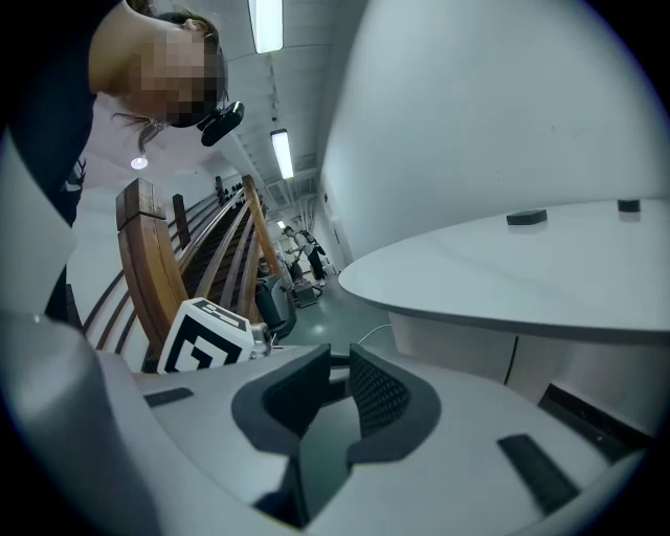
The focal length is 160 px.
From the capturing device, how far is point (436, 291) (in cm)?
12.0

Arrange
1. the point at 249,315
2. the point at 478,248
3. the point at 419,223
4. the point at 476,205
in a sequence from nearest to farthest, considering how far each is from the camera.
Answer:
the point at 478,248 < the point at 476,205 < the point at 419,223 < the point at 249,315

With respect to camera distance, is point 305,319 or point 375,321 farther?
point 305,319

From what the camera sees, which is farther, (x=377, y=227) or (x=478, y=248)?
(x=377, y=227)

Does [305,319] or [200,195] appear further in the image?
[200,195]

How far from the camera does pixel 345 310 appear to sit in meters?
2.122

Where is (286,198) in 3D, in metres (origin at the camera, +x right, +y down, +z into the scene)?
(-1.303, -1.694, 3.695)

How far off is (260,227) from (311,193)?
210.7 centimetres

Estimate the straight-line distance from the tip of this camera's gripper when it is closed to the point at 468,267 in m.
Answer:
0.156

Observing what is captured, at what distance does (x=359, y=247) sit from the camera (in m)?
2.231

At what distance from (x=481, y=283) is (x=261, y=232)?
8.321ft

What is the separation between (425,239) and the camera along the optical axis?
40.1 cm

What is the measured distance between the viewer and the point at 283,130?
1.430 metres

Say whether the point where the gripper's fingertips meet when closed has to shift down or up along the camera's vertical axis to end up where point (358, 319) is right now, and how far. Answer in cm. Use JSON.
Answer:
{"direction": "down", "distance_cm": 57.3}

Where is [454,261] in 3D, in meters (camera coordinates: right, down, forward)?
(0.145, -0.006, 0.171)

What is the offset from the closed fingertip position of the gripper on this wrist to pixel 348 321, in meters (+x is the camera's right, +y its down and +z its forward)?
(0.122, 0.608, 1.697)

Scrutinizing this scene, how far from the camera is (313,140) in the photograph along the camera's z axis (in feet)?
7.067

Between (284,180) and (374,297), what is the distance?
3401mm

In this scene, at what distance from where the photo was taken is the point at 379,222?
140.8cm

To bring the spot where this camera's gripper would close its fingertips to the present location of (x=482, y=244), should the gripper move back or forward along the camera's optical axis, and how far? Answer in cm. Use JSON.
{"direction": "forward", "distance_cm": 8.4}

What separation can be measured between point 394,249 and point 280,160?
237.6 cm

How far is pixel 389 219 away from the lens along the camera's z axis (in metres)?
1.218

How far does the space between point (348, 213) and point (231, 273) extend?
5.493 ft

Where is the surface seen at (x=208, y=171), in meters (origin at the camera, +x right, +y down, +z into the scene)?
(-3.808, -2.790, 3.472)

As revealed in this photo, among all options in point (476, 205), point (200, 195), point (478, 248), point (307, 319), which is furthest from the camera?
point (200, 195)

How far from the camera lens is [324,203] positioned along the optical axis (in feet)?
11.018

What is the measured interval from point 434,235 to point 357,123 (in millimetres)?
1259
